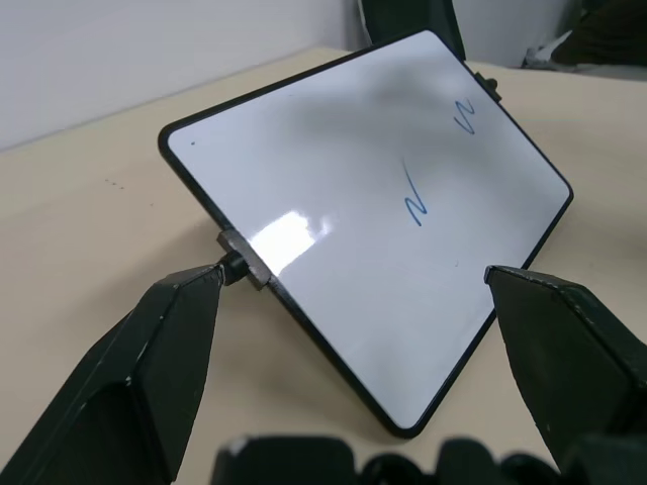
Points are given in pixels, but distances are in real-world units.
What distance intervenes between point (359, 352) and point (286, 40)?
77.9cm

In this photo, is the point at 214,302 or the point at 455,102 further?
the point at 455,102

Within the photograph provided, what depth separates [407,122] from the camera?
0.29 metres

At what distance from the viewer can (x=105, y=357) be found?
61 mm

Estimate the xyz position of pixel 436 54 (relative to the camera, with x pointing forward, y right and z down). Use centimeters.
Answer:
(34.1, 9.8, -16.8)

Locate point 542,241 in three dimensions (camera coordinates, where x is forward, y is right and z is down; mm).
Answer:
(300, 166, -4)

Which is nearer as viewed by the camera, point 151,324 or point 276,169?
point 151,324

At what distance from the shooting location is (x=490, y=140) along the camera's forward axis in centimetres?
32.3

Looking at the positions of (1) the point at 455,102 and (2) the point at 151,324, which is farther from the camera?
(1) the point at 455,102

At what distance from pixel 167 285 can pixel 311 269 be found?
0.440 ft

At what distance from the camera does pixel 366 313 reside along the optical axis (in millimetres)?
212

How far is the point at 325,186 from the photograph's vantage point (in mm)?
234

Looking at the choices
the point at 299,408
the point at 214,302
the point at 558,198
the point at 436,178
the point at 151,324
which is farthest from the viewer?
the point at 558,198

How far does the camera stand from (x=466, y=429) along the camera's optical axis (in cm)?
19.9

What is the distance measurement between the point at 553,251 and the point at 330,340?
0.20 m

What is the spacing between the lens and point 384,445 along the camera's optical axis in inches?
7.67

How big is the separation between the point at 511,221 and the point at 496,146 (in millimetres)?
72

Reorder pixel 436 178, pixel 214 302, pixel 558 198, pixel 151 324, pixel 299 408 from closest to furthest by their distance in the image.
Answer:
pixel 151 324 → pixel 214 302 → pixel 299 408 → pixel 436 178 → pixel 558 198

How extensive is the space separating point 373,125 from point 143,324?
0.772 feet

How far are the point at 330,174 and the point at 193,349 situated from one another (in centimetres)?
17.3

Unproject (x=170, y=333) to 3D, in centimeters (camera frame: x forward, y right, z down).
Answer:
(6.9, -2.7, 1.5)

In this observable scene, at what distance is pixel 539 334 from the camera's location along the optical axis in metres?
0.08

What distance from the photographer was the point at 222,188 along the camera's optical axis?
205mm
